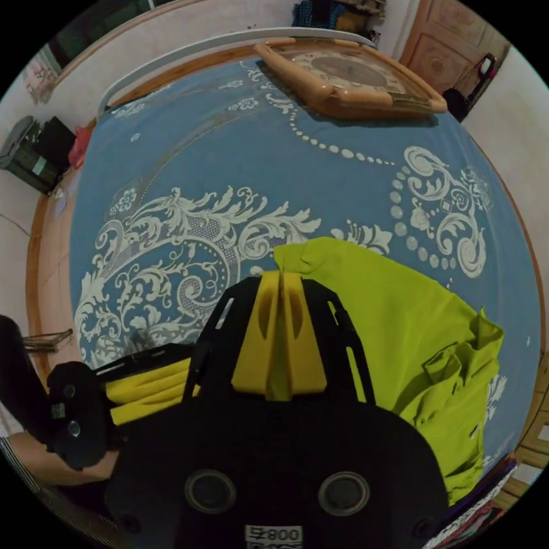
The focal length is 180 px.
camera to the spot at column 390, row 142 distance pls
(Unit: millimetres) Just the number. 221
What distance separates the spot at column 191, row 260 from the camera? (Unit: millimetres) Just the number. 258
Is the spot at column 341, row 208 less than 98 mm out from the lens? No
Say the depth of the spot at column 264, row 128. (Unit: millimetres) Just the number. 285
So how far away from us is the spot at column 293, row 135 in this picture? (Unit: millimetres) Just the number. 267
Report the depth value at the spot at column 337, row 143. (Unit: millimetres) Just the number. 244
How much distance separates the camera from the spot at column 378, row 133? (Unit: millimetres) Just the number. 228
